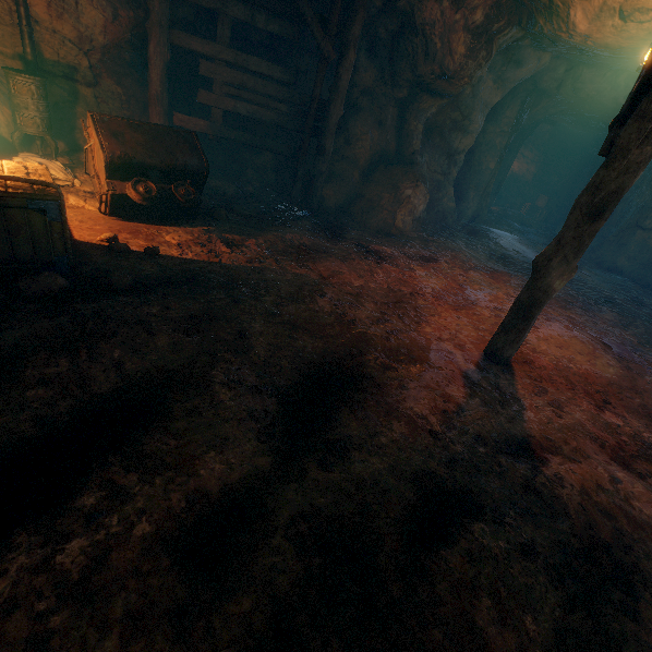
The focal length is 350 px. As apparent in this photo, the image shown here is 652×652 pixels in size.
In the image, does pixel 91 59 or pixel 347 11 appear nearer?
pixel 91 59

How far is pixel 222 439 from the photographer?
2.51 metres

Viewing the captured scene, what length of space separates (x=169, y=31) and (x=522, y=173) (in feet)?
65.5

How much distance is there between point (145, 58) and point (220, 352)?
8.08 m

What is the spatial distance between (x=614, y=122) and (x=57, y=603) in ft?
18.9

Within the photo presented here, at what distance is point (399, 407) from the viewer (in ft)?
11.3

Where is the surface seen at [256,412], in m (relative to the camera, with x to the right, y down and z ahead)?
(-0.56, 0.71, 2.84)

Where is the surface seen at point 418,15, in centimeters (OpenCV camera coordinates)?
(193, -646, 743)

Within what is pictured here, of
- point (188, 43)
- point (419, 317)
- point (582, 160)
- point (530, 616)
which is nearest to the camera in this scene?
point (530, 616)

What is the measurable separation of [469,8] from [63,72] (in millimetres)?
8039

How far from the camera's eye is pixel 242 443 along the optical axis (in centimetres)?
255

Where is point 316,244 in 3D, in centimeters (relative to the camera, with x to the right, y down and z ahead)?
(-17, -151, 657)

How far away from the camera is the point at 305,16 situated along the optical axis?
21.4 ft

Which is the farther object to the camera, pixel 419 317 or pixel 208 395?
pixel 419 317

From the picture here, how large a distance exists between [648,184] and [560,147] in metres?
8.66

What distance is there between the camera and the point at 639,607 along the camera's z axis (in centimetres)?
221

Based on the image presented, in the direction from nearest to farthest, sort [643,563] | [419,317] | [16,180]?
[643,563] → [16,180] → [419,317]

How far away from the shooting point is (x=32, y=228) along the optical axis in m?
3.46

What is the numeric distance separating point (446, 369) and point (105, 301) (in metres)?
3.82

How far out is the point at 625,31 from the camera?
5.97 m

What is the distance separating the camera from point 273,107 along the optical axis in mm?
7555

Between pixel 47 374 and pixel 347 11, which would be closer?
pixel 47 374

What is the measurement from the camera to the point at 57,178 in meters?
5.50
